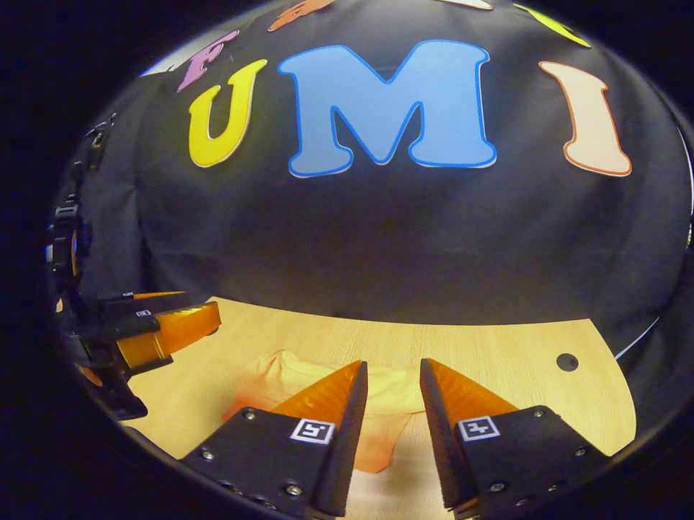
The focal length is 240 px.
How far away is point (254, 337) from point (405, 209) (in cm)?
45.3

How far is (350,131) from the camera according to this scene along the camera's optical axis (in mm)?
328

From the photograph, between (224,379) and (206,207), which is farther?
(206,207)

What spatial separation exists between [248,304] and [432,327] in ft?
1.642

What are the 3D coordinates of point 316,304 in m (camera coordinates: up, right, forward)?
(-0.120, -0.074, 0.545)

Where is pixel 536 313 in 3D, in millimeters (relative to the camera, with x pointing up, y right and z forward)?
(-145, 435, 394)

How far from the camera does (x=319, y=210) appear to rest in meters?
0.419

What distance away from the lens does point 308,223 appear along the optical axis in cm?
44.0

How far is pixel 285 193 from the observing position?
16.57 inches

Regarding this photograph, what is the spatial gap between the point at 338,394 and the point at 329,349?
37.6 centimetres

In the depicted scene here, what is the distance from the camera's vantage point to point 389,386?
34.6 centimetres

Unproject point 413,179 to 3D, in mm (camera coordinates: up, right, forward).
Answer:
(150, 102, 343)

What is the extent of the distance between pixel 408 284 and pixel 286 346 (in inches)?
11.92

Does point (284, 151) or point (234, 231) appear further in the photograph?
point (234, 231)

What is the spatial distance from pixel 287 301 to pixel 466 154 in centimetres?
53.2

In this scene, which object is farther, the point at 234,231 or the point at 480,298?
the point at 234,231

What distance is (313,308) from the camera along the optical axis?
21.80 inches

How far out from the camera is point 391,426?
0.839ft

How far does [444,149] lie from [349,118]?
16.7 centimetres

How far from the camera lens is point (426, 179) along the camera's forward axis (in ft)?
1.106

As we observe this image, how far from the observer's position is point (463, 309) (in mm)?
444
